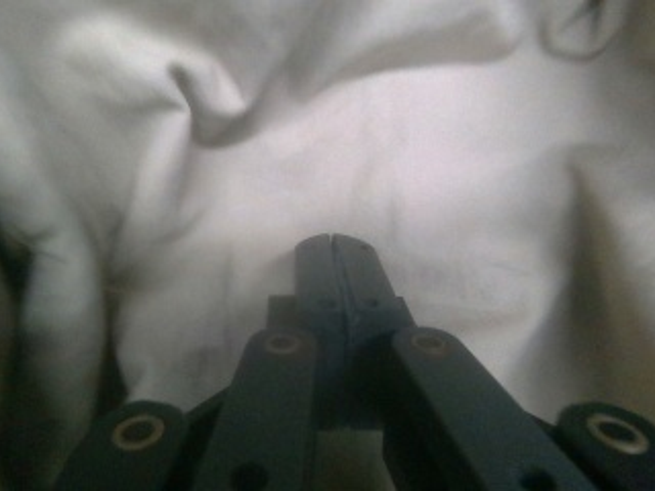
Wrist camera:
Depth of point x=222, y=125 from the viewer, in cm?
12.4

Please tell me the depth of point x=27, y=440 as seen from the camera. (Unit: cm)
9.6

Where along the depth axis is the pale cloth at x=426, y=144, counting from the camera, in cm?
13.4

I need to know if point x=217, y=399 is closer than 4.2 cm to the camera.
No.

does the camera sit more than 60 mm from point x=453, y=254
Yes.

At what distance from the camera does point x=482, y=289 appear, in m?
0.131

